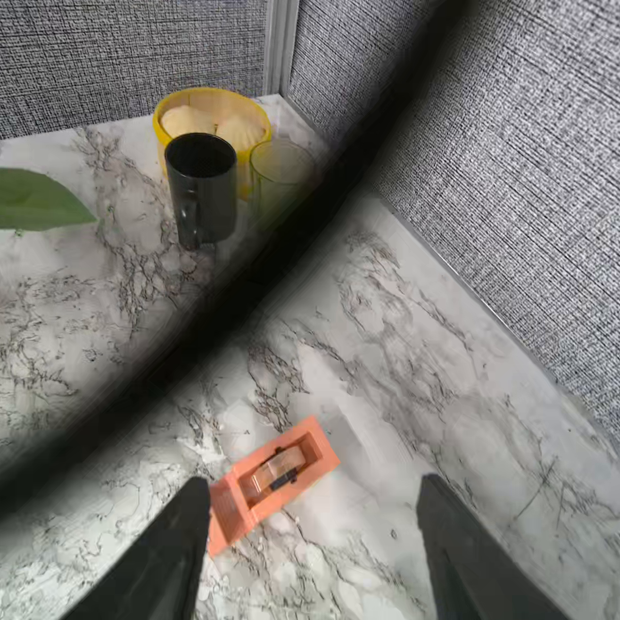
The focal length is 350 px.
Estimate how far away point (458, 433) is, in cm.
39.1
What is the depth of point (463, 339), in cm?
46.4
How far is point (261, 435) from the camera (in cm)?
35.0
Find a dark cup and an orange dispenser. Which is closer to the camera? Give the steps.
Dark cup: at (201, 158), depth ≈ 44.1 cm
Orange dispenser: at (280, 470), depth ≈ 26.9 cm
Depths: 26.9 < 44.1
Closer to the camera: orange dispenser
